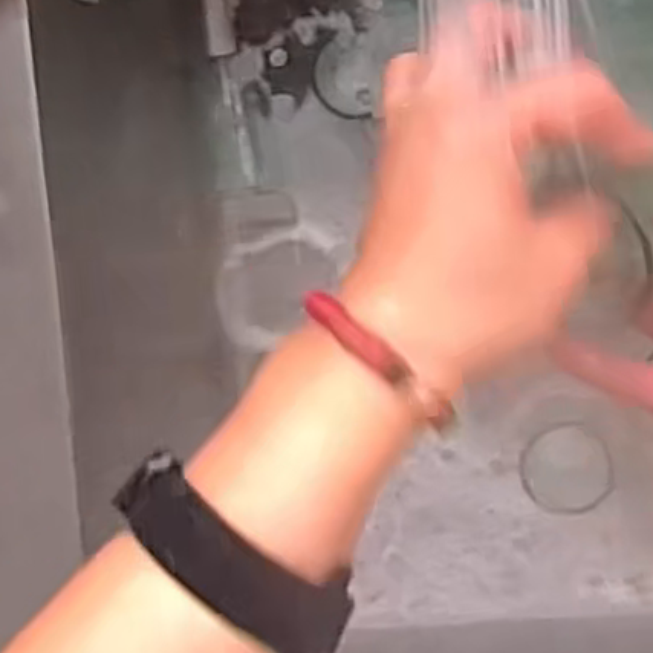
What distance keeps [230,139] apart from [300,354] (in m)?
0.339

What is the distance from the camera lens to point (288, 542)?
11.88 inches

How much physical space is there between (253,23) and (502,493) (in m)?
0.332

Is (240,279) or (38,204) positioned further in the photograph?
(240,279)

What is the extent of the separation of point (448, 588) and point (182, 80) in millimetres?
358

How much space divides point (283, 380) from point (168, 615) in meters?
0.071

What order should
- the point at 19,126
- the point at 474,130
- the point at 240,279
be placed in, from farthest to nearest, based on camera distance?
the point at 240,279 > the point at 19,126 > the point at 474,130

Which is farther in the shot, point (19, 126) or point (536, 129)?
point (19, 126)

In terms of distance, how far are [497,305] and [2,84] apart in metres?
0.246

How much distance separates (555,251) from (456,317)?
0.128ft

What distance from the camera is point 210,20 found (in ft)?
2.110

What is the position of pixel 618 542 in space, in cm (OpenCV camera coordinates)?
(18.0, 13.0, 66.3)

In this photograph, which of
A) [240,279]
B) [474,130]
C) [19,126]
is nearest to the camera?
[474,130]

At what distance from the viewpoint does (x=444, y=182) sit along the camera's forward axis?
301 millimetres

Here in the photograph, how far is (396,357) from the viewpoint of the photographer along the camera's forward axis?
0.976ft

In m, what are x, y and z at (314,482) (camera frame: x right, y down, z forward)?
(-0.003, 0.042, 0.303)

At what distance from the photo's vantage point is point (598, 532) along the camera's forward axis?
2.185 feet

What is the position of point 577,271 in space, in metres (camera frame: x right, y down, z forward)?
(0.076, -0.017, 0.314)

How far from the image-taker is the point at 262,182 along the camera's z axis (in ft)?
2.146

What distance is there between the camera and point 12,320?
1.501 ft

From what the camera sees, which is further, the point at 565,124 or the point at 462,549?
the point at 462,549

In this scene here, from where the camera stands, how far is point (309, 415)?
30.6cm

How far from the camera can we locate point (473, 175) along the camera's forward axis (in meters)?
0.297
